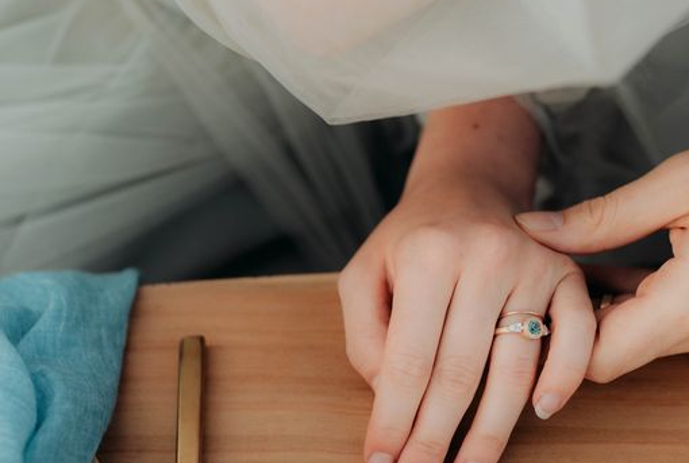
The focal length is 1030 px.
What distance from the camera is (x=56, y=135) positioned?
0.74 meters

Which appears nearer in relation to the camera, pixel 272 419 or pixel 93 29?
pixel 272 419

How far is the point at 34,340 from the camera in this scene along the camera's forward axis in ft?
1.63

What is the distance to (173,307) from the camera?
1.84 feet

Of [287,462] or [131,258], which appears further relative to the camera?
[131,258]

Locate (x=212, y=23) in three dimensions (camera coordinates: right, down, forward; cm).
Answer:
(-7, -11, 58)

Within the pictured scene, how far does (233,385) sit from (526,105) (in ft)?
1.13

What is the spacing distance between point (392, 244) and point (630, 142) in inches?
14.7

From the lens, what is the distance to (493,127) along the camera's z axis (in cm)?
71

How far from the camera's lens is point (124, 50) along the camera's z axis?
2.53 feet

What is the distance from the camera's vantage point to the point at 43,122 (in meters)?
0.74

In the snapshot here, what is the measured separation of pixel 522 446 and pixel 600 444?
37mm

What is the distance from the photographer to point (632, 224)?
526 millimetres

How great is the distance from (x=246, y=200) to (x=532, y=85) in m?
0.44

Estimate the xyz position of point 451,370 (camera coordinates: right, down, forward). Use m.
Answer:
(0.05, 0.07, 0.49)

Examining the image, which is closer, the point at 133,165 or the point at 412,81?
the point at 412,81

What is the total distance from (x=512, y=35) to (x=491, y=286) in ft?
0.40

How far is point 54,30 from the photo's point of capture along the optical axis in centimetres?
74

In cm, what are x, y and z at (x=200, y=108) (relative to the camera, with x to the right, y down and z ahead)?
(-11, -9, 80)

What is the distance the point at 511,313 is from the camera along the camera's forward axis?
1.66ft

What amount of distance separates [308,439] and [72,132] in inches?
14.2
